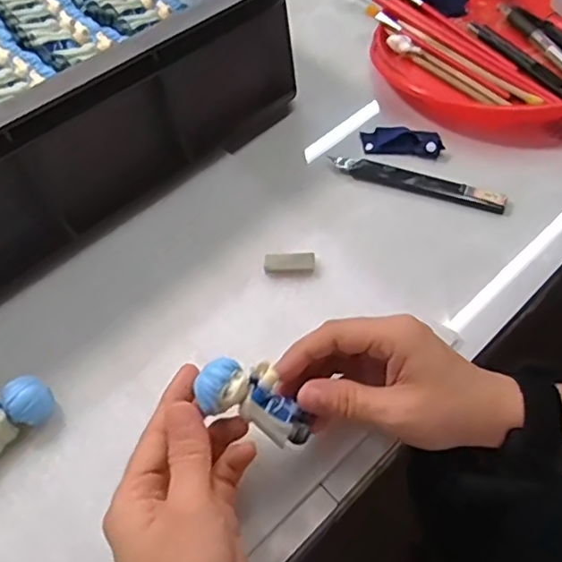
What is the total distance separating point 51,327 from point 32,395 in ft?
0.19

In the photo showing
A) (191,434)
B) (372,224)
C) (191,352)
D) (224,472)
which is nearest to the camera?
(191,434)

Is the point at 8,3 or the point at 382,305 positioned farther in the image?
the point at 8,3

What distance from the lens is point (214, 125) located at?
1.562 feet

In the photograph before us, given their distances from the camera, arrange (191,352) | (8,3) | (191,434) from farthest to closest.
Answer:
(8,3), (191,352), (191,434)

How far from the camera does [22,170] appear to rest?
0.42 metres

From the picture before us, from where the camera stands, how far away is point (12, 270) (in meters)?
0.45

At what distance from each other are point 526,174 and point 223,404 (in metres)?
0.29

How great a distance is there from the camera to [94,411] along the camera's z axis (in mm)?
381

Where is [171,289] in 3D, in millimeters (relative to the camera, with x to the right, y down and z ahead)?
(-74, 5, 424)

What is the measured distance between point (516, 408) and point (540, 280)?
0.12 meters

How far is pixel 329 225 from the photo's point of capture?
0.44 metres

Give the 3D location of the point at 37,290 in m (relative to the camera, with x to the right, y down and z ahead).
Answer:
(-0.166, 0.005, 0.437)

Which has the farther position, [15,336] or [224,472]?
[15,336]

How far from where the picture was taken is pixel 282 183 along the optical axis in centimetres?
47.1

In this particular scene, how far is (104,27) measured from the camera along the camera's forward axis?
1.705ft

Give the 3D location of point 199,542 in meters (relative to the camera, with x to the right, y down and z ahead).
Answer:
(-0.032, 0.107, 0.261)

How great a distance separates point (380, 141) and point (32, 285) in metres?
0.28

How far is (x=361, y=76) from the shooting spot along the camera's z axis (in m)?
0.54

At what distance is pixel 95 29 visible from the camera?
0.52m

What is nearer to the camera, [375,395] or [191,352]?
[375,395]

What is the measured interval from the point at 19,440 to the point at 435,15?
0.49m

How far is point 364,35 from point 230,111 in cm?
19.5
